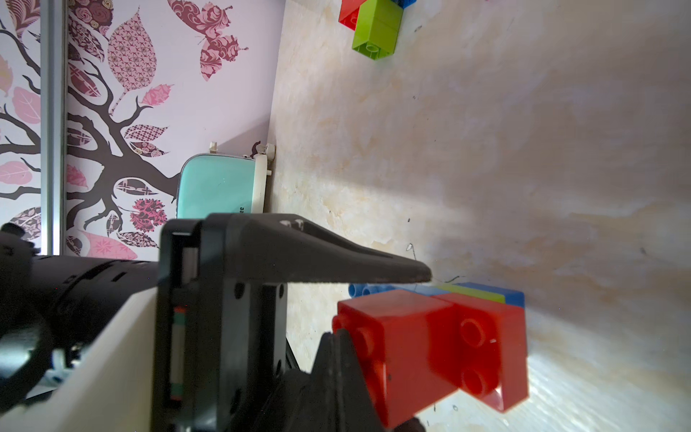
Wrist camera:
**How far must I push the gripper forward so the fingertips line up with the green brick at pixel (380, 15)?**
I'd say 0.215 m.

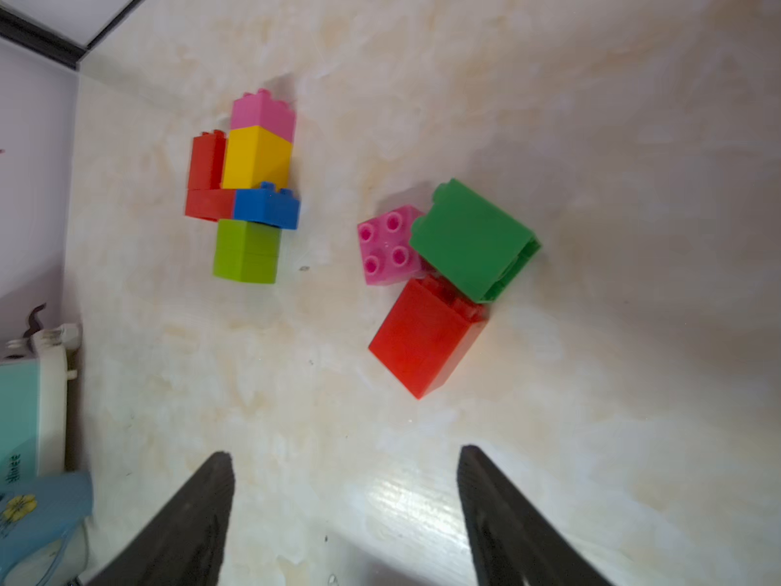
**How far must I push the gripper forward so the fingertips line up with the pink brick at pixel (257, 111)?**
I'd say 0.173 m.

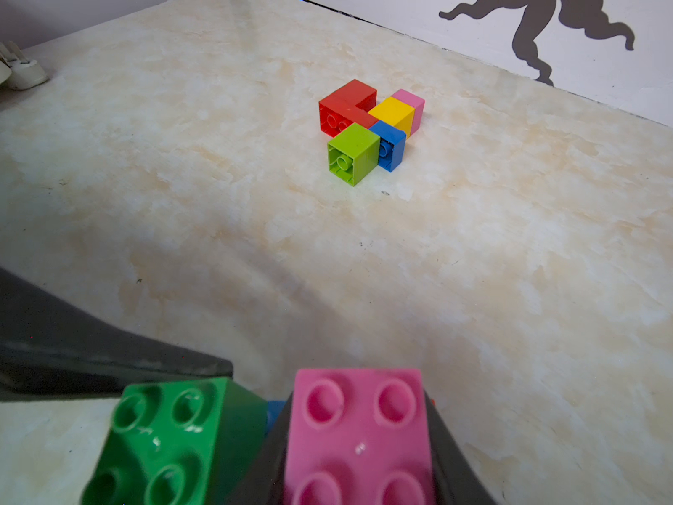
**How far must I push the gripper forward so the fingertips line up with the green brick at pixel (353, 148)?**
I'd say 0.195 m.

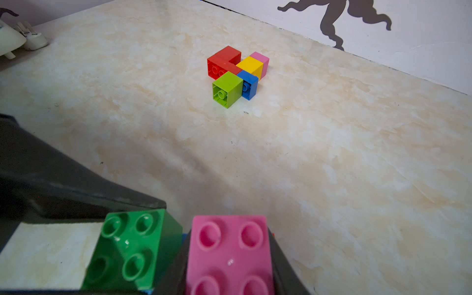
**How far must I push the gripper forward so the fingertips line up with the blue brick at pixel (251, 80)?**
I'd say 0.210 m.

